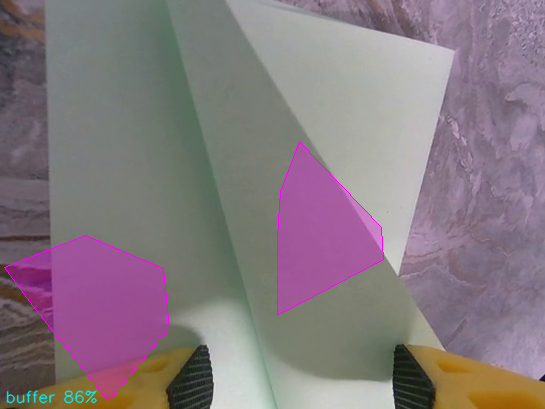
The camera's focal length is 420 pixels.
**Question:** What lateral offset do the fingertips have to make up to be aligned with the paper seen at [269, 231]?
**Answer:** 0.7 centimeters to the left, more or less.

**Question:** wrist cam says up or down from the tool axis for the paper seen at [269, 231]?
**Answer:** Shift up, then it points at the paper seen at [269, 231].

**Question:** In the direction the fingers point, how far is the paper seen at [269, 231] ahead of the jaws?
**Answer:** 0.6 centimeters forward.

